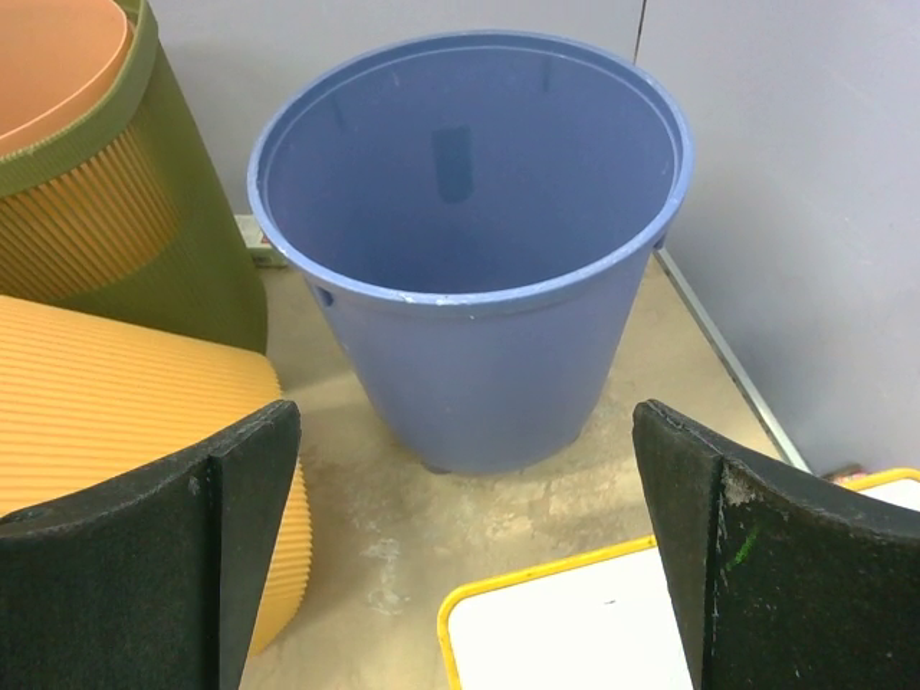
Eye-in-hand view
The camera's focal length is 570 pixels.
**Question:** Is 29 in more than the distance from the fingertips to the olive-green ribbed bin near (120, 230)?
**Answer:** Yes

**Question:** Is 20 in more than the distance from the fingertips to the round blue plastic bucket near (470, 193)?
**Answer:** Yes

